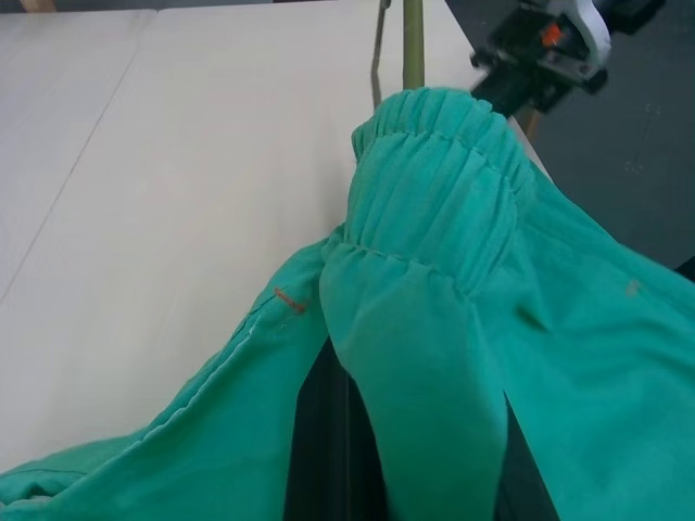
From the lens, point <15, 58> is about 19.7 in away.
Relative to the camera, point <242, 244> sits at a depth of 11.0 in.
For point <93, 191> versus point <21, 323>, the deeper object is point <93, 191>.
The distance of point <242, 244> from point <15, 58> is about 18.0 in.
The segment joining point <21, 323> and point <205, 327> has a length of 4.5 in.
Point <205, 327> has a depth from the camera of 9.5 in.
From where the picture was taken, point <519, 92> is about 9.7 in away.
